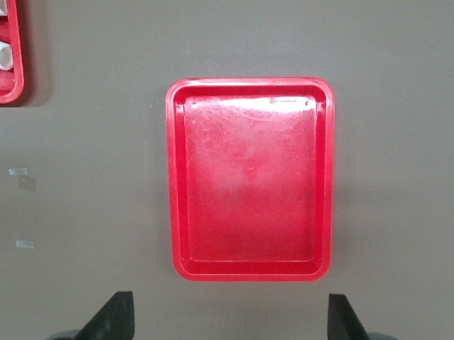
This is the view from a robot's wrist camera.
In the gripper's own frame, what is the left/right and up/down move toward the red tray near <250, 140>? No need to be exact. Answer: That's 1 centimeter to the right and 8 centimeters up.
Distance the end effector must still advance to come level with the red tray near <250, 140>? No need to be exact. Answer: About 40 centimeters along the axis.
